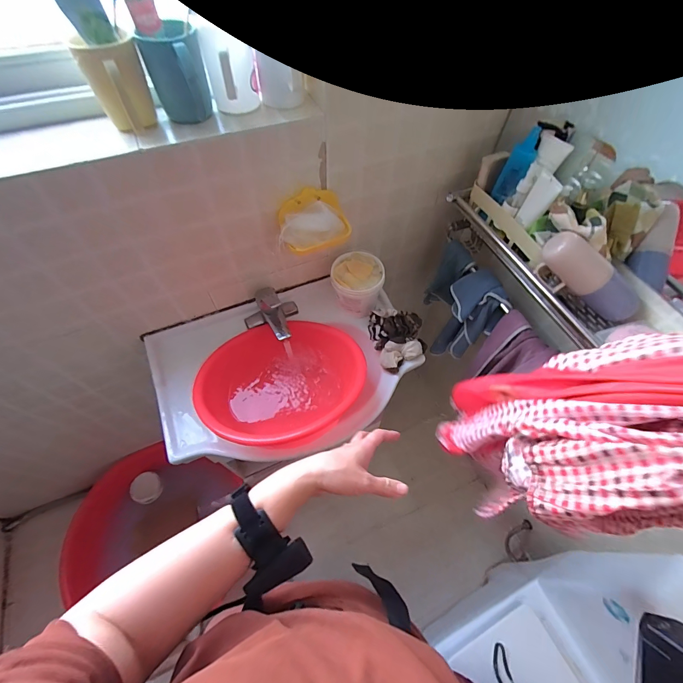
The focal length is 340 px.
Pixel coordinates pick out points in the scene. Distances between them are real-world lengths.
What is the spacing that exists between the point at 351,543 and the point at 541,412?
3.962ft

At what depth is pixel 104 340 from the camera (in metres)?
0.802

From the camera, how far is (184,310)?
77.1 centimetres

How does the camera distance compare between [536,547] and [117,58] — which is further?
[536,547]

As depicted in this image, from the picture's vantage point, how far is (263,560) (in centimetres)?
35.5

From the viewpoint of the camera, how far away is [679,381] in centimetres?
26.4

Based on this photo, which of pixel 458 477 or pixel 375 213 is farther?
pixel 458 477

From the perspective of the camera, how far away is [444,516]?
1.262m

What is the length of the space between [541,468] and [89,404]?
3.555 ft

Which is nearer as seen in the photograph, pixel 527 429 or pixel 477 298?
pixel 527 429

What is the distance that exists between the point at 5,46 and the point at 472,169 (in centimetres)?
95.5

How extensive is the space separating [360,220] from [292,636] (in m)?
0.734

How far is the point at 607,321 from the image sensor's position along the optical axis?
62.6 centimetres

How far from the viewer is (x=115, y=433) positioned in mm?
1173

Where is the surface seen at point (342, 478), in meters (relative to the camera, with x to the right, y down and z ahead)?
(0.001, 0.157, 0.385)

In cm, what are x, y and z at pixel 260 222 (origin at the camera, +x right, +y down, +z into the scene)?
(-16.2, -23.8, 68.0)

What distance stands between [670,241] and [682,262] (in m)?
0.557

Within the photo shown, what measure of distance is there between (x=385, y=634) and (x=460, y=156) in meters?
0.842

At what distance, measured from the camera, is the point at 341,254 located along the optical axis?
32.96 inches

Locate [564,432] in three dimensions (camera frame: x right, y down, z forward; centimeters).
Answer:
(21.3, 8.7, 32.1)

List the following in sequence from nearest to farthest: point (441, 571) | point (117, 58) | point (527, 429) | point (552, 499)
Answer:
point (552, 499), point (527, 429), point (117, 58), point (441, 571)

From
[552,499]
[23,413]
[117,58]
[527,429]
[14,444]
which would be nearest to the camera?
[552,499]

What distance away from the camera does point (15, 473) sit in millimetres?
1161
